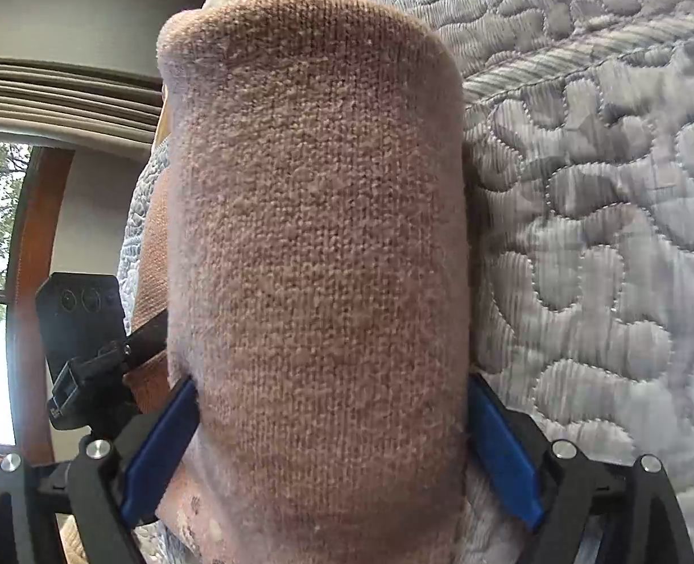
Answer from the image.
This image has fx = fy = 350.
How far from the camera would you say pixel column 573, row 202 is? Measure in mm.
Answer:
~91 millimetres.
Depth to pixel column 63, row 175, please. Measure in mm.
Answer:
~948 millimetres.
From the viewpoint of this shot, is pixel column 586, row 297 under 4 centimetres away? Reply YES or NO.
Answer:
NO.
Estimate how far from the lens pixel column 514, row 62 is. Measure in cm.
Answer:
~11.1 centimetres.
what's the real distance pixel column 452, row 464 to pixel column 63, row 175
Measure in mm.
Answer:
~1463 millimetres.
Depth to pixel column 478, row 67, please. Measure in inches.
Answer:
~4.9 inches.
